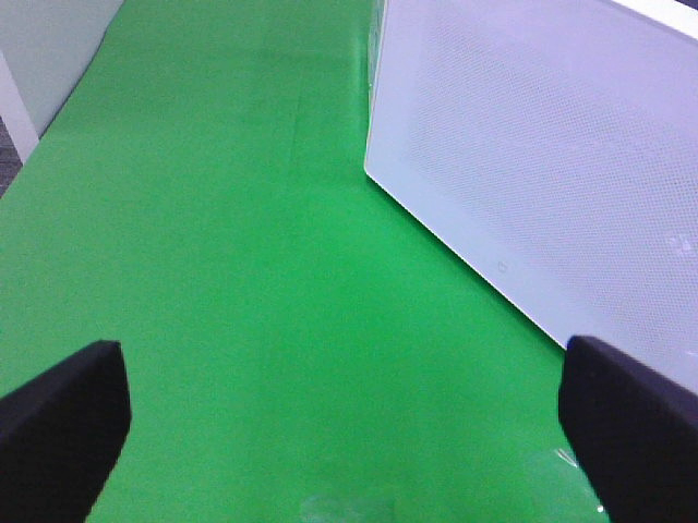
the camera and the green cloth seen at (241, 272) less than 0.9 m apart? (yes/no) yes
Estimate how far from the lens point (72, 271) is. 45.4 cm
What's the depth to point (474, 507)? 34.7 cm
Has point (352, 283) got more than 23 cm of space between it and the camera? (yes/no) yes
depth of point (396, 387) 39.9 cm
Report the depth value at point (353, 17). 79.3 cm
